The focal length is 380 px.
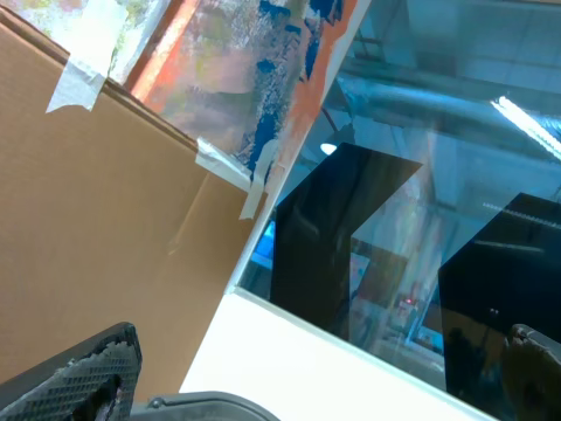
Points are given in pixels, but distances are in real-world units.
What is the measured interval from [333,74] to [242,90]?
0.355 meters

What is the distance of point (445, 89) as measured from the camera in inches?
33.35

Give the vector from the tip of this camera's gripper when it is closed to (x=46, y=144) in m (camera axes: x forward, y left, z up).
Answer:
(0.390, 0.290, 0.114)

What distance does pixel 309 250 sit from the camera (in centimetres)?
89.5

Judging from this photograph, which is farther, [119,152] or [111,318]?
[111,318]

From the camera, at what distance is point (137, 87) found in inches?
22.31

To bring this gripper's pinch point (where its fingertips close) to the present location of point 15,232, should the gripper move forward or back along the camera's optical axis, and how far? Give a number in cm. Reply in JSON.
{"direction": "forward", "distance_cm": 39.7}

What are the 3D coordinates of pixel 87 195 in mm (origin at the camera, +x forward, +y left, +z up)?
(551, 265, 20)

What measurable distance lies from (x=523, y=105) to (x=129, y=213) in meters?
0.804

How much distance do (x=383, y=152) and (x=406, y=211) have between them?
5.99 inches

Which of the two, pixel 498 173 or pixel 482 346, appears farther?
pixel 498 173

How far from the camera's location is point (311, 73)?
911 millimetres

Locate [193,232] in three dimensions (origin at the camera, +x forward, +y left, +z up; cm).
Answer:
(75.1, 16.5, -4.2)

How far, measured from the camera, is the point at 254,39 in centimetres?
72.2

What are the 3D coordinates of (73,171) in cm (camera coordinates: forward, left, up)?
(52.3, 27.0, 5.1)

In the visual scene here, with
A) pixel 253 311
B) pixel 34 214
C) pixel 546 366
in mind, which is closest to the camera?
pixel 546 366

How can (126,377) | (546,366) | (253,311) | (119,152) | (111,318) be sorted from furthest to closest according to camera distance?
(253,311) > (111,318) > (119,152) > (126,377) > (546,366)

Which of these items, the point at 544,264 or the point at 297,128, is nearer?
the point at 544,264

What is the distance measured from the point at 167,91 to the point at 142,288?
1.108ft

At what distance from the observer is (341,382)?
2.521ft

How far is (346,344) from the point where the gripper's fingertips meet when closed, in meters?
0.756

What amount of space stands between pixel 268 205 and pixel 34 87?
0.559 m

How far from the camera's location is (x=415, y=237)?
31.39 inches

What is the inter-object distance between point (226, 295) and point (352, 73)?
2.089ft

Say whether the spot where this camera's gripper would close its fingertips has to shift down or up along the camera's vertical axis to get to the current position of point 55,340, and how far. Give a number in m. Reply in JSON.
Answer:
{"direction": "down", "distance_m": 0.157}

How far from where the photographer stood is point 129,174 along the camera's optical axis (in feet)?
1.948

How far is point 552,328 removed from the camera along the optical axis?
2.126 ft
